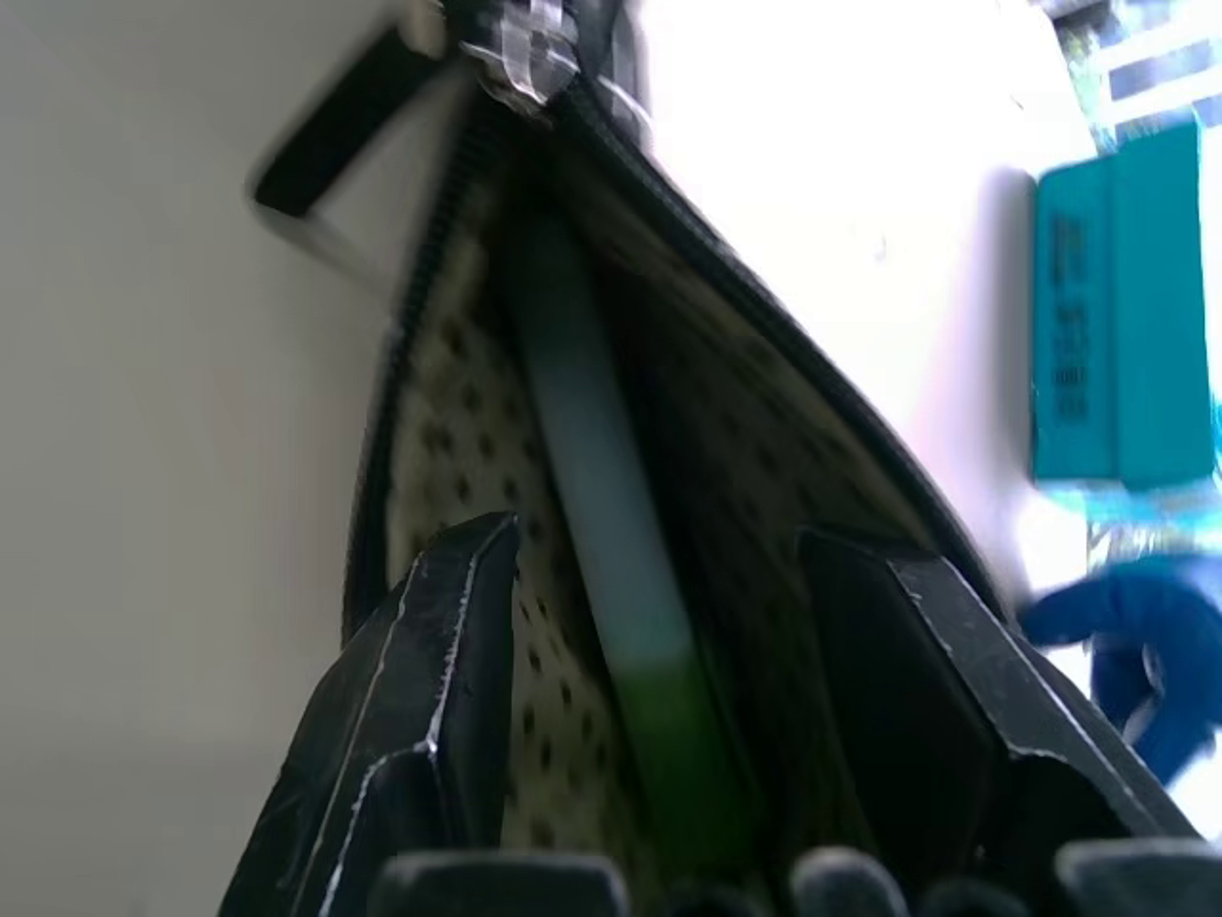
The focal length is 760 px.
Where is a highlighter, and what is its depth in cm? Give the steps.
Position in the image: (631, 631)
Edge pixels: (578, 555), (660, 531)
Size in pixels = sqrt((660 - 578)^2 + (555 - 531)^2) = 85 px
Actual size: about 1.6 cm
Distance from the camera = focal length * actual size / size in pixels = 760 * 1.6 / 85 = 14.3 cm
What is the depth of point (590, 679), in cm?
13.5
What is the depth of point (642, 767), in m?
0.132
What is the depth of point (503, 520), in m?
0.090
